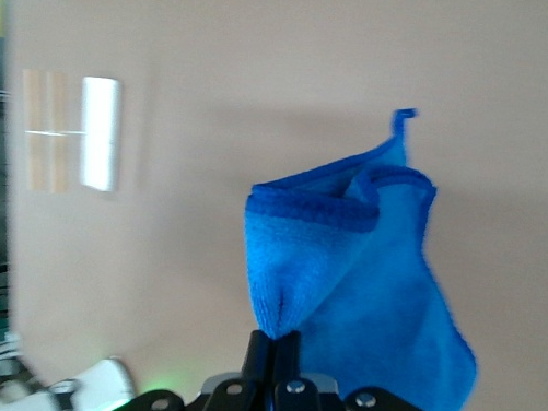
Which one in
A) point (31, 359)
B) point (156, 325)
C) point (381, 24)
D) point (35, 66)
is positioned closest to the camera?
point (381, 24)

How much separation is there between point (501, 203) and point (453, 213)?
0.050 metres

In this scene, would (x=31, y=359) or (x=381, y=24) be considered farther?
(x=31, y=359)

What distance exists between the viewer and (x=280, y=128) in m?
0.608

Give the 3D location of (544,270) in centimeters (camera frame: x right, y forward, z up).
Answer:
(26.3, 39.4, -6.4)

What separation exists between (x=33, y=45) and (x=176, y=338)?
90.3 centimetres

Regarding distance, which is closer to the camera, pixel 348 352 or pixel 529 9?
pixel 348 352

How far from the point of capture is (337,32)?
53.3 centimetres

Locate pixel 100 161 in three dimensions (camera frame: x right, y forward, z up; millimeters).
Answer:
(-385, 964, 99)

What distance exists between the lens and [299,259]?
15.0 centimetres

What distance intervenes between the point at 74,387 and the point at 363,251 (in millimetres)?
918

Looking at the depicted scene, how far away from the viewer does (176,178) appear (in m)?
0.782

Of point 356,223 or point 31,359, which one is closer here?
point 356,223

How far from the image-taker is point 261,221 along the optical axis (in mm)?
153

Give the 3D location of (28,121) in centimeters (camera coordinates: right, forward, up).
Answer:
(-68.9, 123.3, 23.7)

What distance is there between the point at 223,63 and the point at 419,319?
0.593 meters

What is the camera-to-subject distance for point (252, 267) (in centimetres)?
15.3

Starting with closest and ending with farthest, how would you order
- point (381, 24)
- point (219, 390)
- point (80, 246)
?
point (219, 390), point (381, 24), point (80, 246)

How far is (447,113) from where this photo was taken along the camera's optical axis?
446mm

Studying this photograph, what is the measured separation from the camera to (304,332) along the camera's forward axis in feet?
0.503

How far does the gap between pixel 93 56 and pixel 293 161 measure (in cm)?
62.4

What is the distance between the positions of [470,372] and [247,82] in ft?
1.808

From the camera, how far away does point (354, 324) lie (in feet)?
0.535
